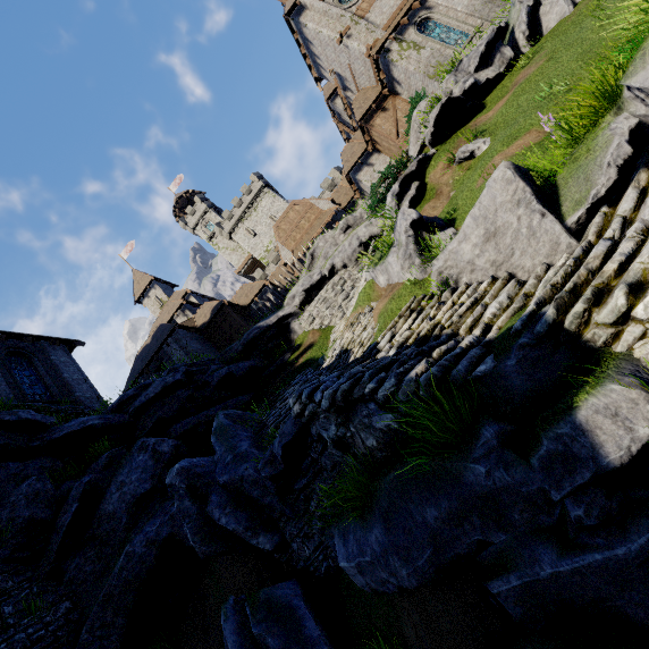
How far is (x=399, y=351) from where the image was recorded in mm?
6757

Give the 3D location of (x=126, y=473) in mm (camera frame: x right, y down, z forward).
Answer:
(-6955, 5243, 12919)

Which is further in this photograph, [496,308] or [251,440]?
[251,440]

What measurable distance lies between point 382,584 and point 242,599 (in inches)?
208

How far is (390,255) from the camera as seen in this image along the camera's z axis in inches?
398

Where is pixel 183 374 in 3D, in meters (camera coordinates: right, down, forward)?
(-6.56, 2.34, 17.00)

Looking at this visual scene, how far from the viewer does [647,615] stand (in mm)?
2872

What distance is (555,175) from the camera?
20.4ft

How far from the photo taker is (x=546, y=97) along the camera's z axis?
32.0 ft

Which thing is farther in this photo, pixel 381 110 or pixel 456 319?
pixel 381 110

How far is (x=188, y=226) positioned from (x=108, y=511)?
6075cm

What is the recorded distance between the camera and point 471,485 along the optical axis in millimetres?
3403

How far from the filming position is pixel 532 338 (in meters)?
3.82

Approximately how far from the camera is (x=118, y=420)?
15.7 metres

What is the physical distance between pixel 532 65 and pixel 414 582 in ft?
50.6

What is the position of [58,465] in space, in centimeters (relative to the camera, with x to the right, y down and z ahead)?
(-1005, 533, 1391)

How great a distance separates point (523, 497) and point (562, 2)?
1707 cm

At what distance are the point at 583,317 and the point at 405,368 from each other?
2.24 metres

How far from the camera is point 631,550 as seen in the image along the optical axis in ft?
9.39

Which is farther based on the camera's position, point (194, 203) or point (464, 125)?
point (194, 203)

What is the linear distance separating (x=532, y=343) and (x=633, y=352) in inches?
32.4

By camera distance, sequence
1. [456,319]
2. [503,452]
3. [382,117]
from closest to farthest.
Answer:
1. [503,452]
2. [456,319]
3. [382,117]

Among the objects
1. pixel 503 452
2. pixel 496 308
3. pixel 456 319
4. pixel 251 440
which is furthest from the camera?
pixel 251 440
